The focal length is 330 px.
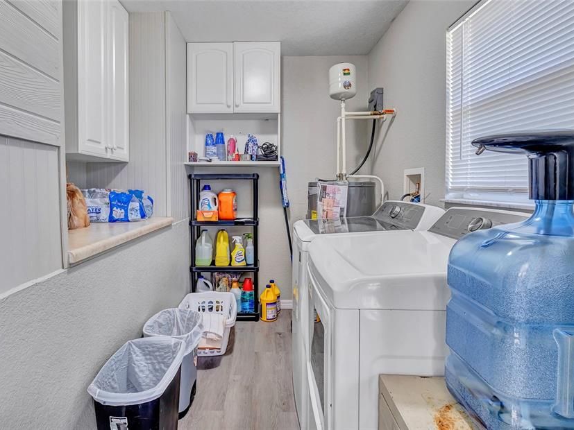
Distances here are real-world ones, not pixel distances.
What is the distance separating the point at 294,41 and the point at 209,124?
995 mm

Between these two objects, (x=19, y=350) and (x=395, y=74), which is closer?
(x=19, y=350)

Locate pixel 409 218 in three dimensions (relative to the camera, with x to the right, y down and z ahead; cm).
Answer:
(57, 2, 160)

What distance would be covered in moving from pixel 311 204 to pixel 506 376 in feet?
6.57

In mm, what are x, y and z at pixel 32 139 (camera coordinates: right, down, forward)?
(-683, -202, 822)

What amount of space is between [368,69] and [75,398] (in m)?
3.04

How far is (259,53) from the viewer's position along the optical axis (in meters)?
2.63

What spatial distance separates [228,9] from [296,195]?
154 cm

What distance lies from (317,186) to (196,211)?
1.11 metres

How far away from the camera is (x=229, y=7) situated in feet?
7.00

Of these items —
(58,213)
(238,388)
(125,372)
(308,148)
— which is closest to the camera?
(58,213)

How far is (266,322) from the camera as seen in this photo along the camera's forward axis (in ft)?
9.15

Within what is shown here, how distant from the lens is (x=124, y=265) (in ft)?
4.74

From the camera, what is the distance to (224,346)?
217cm

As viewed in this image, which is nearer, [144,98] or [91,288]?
[91,288]

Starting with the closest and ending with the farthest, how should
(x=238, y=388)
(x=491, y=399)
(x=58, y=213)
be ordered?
(x=491, y=399) < (x=58, y=213) < (x=238, y=388)

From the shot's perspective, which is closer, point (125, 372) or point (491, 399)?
point (491, 399)

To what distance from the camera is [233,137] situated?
2951 mm

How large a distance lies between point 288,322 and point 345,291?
222cm

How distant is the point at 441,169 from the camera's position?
1752mm

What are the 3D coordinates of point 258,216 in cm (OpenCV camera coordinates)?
(-27, 2, 302)

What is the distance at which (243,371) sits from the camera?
203 cm

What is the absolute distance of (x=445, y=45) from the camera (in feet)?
5.53
